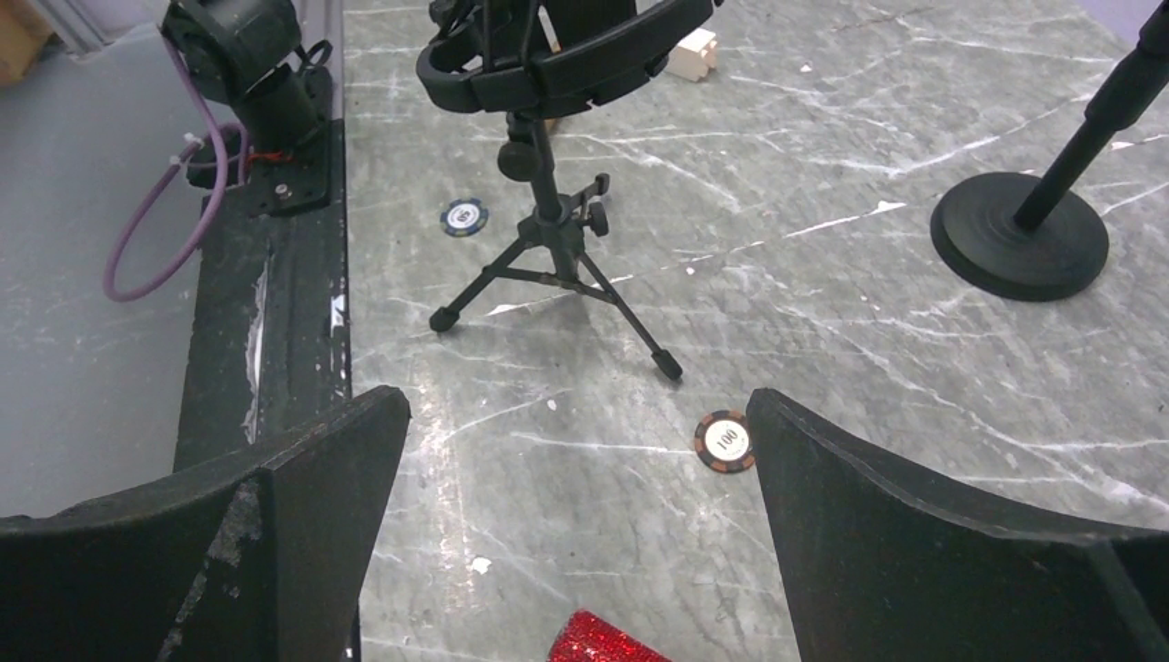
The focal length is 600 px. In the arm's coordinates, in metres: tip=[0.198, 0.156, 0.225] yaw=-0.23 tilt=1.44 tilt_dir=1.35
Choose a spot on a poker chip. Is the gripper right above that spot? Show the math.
Poker chip: at (724, 448)
Where the gripper would land: (623, 575)
Gap right in the picture: about 0.063 m
Gap up in the picture: about 0.072 m
Picture right, in the arm's axes = (cos(yaw), sin(yaw)) = (cos(-0.23), sin(-0.23)) = (0.974, -0.228)
Picture up, in the arm's axes = (-sin(yaw), cos(yaw)) = (0.228, 0.974)
Move = gap right * picture right + gap up * picture up = 0.063 * (0.974, -0.228) + 0.072 * (0.228, 0.974) = (0.078, 0.056) m
Goal = tip + move = (0.198, 0.156) + (0.078, 0.056) = (0.276, 0.212) m
Length of the move = sqrt(0.078^2 + 0.056^2) = 0.096 m
Lined up (within 0.02 m)? 0.096 >= 0.02, so no
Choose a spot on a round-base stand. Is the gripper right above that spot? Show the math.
Round-base stand: at (1037, 265)
Where the gripper would land: (623, 575)
Gap right in the picture: about 0.282 m
Gap up in the picture: about 0.187 m
Picture right, in the arm's axes = (cos(yaw), sin(yaw)) = (cos(-0.23), sin(-0.23)) = (0.974, -0.228)
Picture up, in the arm's axes = (-sin(yaw), cos(yaw)) = (0.228, 0.974)
Move = gap right * picture right + gap up * picture up = 0.282 * (0.974, -0.228) + 0.187 * (0.228, 0.974) = (0.317, 0.118) m
Goal = tip + move = (0.198, 0.156) + (0.317, 0.118) = (0.515, 0.274) m
Length of the move = sqrt(0.317^2 + 0.118^2) = 0.338 m
Lined up (within 0.02 m)? 0.338 >= 0.02, so no
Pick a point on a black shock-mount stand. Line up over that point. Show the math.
Black shock-mount stand: at (565, 214)
Where the gripper would land: (623, 575)
Gap right in the picture: about -0.026 m
Gap up in the picture: about 0.189 m
Picture right, in the arm's axes = (cos(yaw), sin(yaw)) = (cos(-0.23), sin(-0.23)) = (0.974, -0.228)
Picture up, in the arm's axes = (-sin(yaw), cos(yaw)) = (0.228, 0.974)
Move = gap right * picture right + gap up * picture up = -0.026 * (0.974, -0.228) + 0.189 * (0.228, 0.974) = (0.018, 0.190) m
Goal = tip + move = (0.198, 0.156) + (0.018, 0.190) = (0.216, 0.346) m
Length of the move = sqrt(0.018^2 + 0.190^2) = 0.191 m
Already lined up (within 0.02 m)? 0.191 >= 0.02, so no
